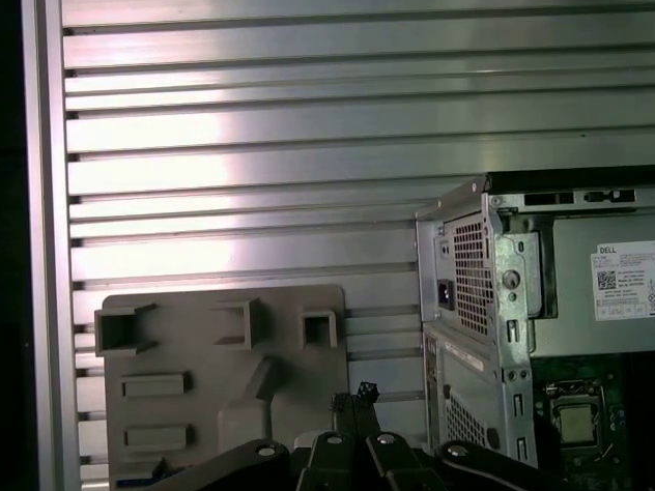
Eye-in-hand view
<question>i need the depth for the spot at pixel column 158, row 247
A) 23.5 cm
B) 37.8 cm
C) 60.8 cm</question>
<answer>B)</answer>
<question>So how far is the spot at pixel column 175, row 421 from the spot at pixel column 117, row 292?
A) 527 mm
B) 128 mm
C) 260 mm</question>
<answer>B)</answer>
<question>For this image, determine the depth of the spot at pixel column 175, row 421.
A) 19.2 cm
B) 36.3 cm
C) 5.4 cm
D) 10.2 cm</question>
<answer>B)</answer>
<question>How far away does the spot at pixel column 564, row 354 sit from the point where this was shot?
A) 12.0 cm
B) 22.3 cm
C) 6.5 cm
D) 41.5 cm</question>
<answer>B)</answer>
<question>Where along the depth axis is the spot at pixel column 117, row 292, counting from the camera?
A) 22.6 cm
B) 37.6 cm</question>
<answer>B)</answer>
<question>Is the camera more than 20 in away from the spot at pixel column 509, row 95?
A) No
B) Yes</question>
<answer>A)</answer>
